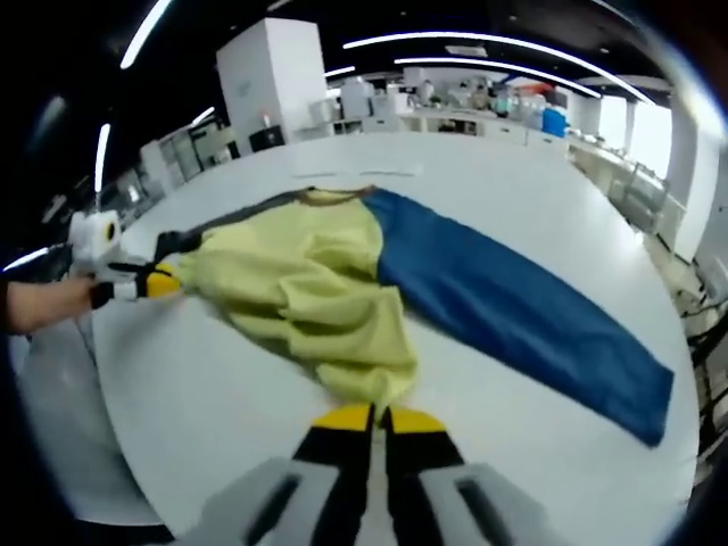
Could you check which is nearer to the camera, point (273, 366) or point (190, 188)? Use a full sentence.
Of point (273, 366) and point (190, 188), the camera is closer to point (273, 366).
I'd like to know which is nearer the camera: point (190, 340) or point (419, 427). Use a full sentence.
Between point (190, 340) and point (419, 427), the lens is nearest to point (419, 427).
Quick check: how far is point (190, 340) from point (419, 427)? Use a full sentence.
The distance separating point (190, 340) and point (419, 427) is roughly 22.3 cm.
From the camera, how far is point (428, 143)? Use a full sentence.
From the lens, point (428, 143) is about 61.9 cm away.
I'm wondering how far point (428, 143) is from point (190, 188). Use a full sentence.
The estimated distance from point (428, 143) to point (190, 188) is 116.2 cm.
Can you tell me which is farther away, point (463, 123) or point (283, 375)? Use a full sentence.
Of point (463, 123) and point (283, 375), the more remote from the camera is point (463, 123).
